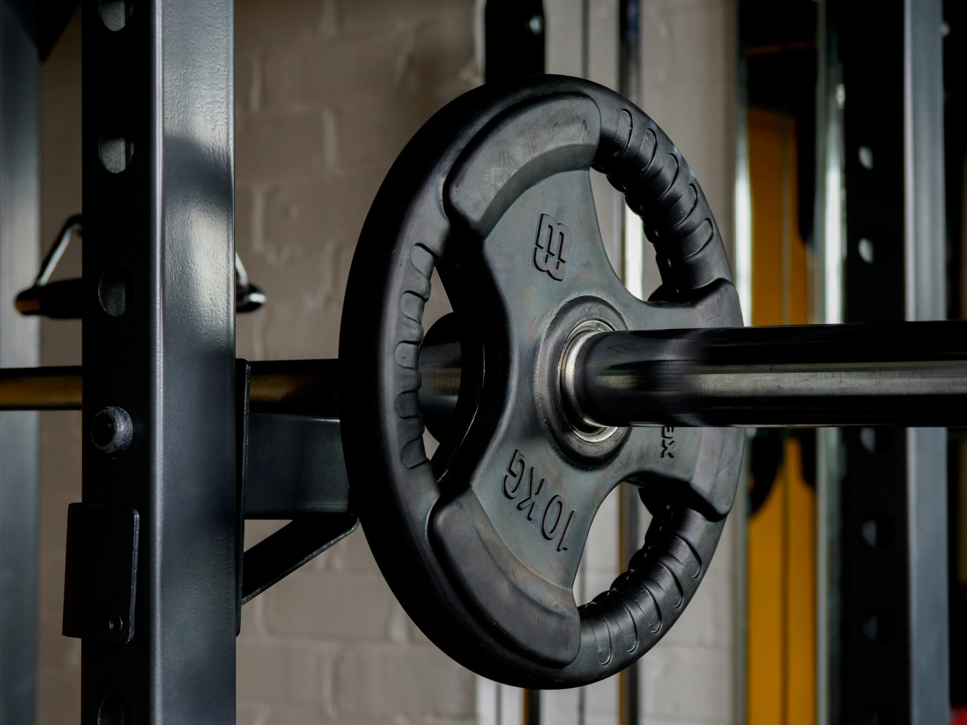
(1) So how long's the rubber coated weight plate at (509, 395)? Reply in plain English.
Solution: Somewhere around 28.5 cm.
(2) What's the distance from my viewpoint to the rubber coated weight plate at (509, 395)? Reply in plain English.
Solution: About 67.4 cm from the camera.
